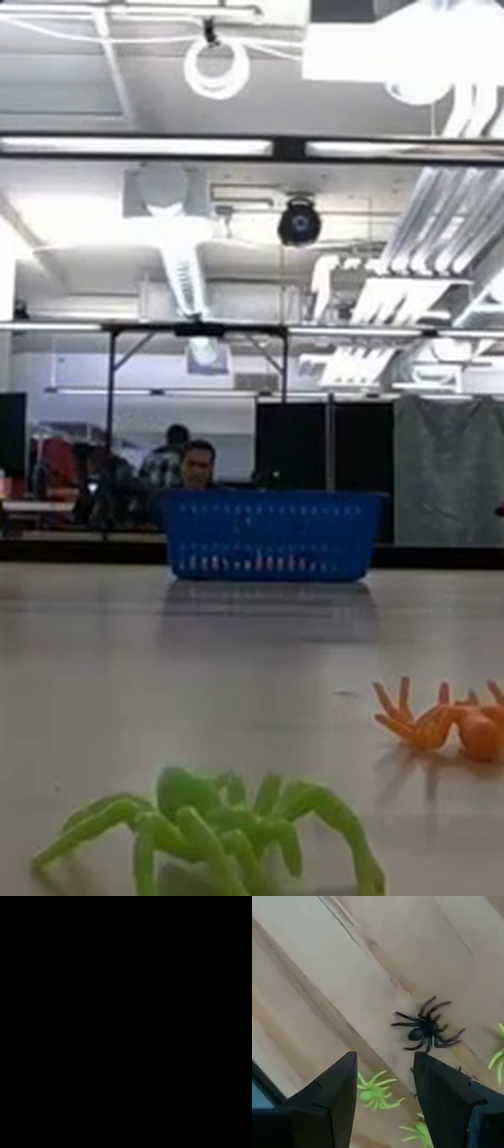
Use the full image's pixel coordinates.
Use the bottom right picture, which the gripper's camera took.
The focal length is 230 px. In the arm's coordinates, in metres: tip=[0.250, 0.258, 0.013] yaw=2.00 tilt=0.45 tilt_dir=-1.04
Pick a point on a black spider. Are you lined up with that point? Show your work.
Black spider: at (427, 1029)
Where the gripper would land: (401, 1042)
Gap right in the picture: about 0.013 m
Gap up in the picture: about 0.011 m
Picture right, in the arm's axes = (cos(yaw), sin(yaw)) = (cos(2.00), sin(2.00)) = (-0.416, 0.909)
Picture up, in the arm's axes = (-sin(yaw), cos(yaw)) = (-0.909, -0.416)
Move = gap right * picture right + gap up * picture up = 0.013 * (-0.416, 0.909) + 0.011 * (-0.909, -0.416) = (-0.015, 0.007) m
Goal = tip + move = (0.250, 0.258) + (-0.015, 0.007) = (0.235, 0.265) m
Length of the move = sqrt((-0.015)^2 + 0.007^2) = 0.017 m
Lined up (within 0.02 m)? 0.017 < 0.02, so yes
